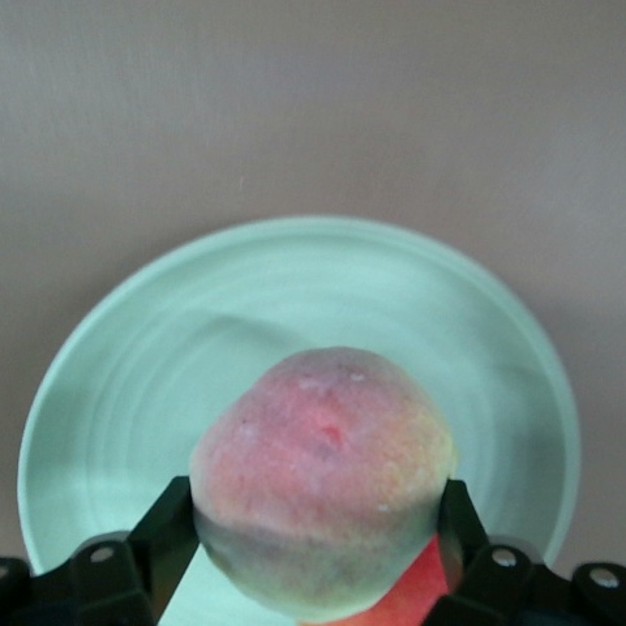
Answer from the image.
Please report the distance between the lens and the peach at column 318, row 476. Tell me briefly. Around 4.7 in.
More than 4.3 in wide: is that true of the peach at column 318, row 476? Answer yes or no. No.
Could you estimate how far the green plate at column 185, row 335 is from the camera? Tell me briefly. 8.1 in.
